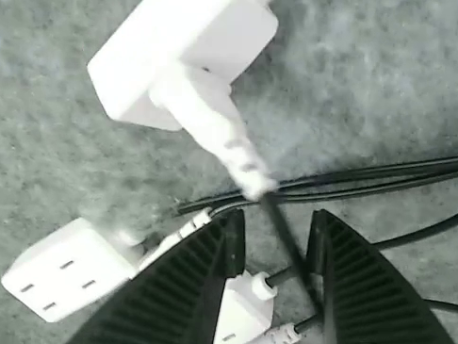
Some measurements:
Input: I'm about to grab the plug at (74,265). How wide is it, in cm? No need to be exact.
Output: A grasp on the plug at (74,265) requires a jaw opening of about 3 centimeters.
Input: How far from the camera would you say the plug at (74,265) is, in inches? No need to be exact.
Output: The distance between the lens and the plug at (74,265) is 6 inches.
